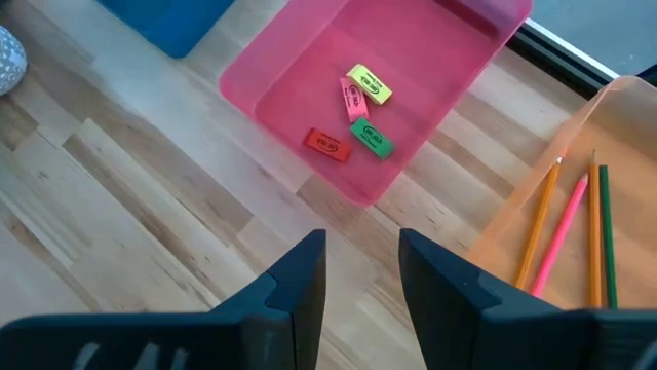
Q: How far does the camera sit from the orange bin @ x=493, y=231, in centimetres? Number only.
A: 33.3
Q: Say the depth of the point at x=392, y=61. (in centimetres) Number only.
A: 37.1
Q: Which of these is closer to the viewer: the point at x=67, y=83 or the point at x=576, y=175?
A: point at x=576, y=175
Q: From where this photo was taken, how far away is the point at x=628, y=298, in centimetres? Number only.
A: 31.4
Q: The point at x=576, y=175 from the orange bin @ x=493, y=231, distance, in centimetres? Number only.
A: 10.4
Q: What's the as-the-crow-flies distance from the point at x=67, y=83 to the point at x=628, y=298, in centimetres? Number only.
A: 64.7
